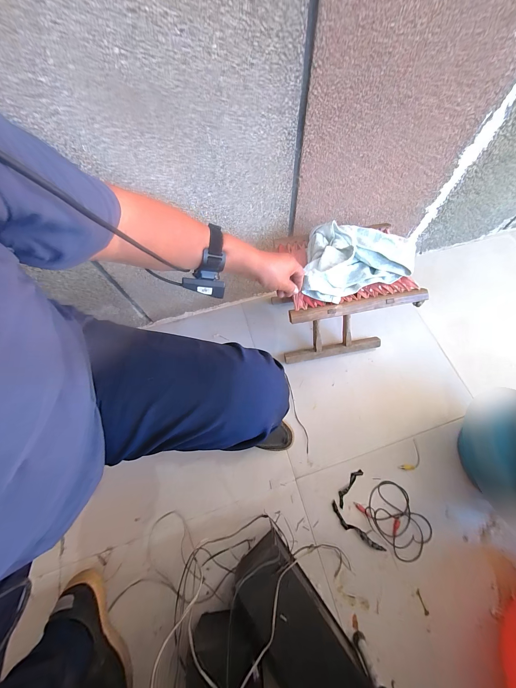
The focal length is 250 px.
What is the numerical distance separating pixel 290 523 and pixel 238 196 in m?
0.787

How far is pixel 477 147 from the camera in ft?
1.819

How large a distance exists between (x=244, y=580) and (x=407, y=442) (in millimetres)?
524

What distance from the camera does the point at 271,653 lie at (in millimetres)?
493

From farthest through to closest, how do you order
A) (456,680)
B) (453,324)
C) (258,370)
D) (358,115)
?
1. (453,324)
2. (456,680)
3. (358,115)
4. (258,370)

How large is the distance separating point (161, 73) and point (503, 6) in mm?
533

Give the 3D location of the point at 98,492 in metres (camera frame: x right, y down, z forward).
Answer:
(-0.408, 0.377, 0.688)

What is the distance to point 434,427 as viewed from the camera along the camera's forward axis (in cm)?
69.7

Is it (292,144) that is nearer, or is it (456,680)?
(292,144)

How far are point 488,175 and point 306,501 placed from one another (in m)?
1.039

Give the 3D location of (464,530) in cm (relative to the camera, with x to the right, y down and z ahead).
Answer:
(52.2, 46.4, 62.7)

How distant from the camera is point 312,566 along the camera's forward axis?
58.4 centimetres

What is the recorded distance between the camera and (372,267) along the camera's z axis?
55.5 centimetres

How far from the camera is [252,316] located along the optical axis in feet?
2.963

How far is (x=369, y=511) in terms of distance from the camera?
0.652 m

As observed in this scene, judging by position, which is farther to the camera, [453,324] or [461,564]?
[453,324]

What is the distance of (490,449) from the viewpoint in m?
0.580

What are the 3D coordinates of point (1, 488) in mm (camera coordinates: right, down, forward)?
(-182, 102, 194)

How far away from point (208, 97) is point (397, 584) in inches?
41.96

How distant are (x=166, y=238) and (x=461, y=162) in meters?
0.761

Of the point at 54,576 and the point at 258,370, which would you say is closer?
the point at 258,370

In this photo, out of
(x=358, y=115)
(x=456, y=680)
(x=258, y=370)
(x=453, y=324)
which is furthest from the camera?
(x=453, y=324)

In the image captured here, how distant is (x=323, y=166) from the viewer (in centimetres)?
52.3
